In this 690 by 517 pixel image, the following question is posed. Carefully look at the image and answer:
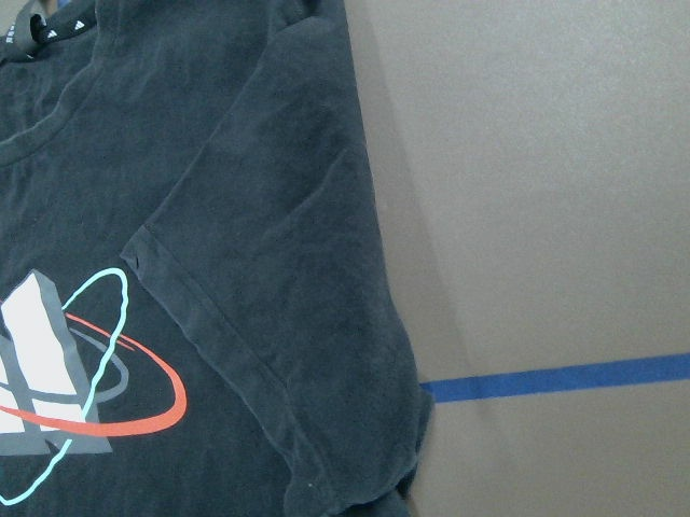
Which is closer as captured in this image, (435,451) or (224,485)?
(435,451)

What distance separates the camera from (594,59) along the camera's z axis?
0.218 metres

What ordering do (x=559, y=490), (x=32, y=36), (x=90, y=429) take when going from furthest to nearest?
(x=32, y=36) → (x=90, y=429) → (x=559, y=490)

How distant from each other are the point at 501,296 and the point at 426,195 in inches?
2.29

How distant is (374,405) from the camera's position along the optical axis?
20.9 centimetres

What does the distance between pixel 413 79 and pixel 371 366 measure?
0.141 meters

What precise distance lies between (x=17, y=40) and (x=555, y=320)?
1.225 ft

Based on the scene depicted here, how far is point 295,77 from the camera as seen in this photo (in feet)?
0.820

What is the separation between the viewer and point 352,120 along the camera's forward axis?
0.787 ft

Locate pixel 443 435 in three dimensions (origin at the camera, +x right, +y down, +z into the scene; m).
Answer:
(0.043, 0.079, 0.220)

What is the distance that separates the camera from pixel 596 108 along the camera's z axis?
21.5cm

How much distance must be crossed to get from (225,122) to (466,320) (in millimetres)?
163

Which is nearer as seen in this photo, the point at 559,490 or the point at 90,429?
the point at 559,490

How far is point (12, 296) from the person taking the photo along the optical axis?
1.057 feet

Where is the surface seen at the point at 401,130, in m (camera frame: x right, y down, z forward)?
(0.027, -0.062, 0.245)

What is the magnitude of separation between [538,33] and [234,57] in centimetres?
16.0

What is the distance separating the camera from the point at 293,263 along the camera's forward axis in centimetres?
24.1

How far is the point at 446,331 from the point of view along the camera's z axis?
0.737 ft

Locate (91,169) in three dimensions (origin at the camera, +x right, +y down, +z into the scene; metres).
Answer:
(-0.158, -0.054, 0.309)

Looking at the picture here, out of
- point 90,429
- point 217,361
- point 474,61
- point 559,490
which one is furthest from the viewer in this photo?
point 90,429

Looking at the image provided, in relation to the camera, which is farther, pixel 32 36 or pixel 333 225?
pixel 32 36

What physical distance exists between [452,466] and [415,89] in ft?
0.579

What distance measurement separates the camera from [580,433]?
0.663ft
